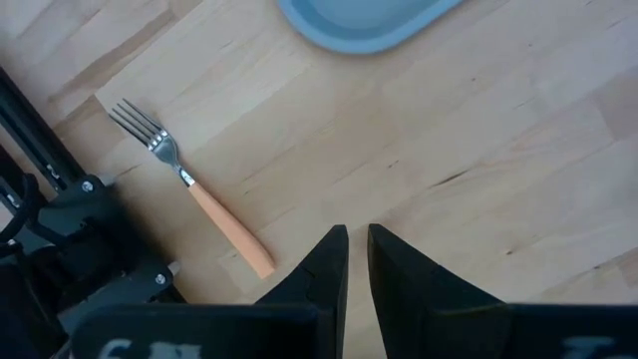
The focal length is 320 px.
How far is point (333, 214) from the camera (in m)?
0.292
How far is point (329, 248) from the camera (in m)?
0.084
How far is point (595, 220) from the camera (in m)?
0.273
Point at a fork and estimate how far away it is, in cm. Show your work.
Pixel: (134, 120)
Endpoints: (118, 102), (274, 268)
Apparent span = √((274 - 118)² + (268 - 102)²) = 228 px
Actual span ≈ 20.6 cm
Depth = focal length × actual span / apparent span = 320 × 20.6 / 228 = 28.9 cm
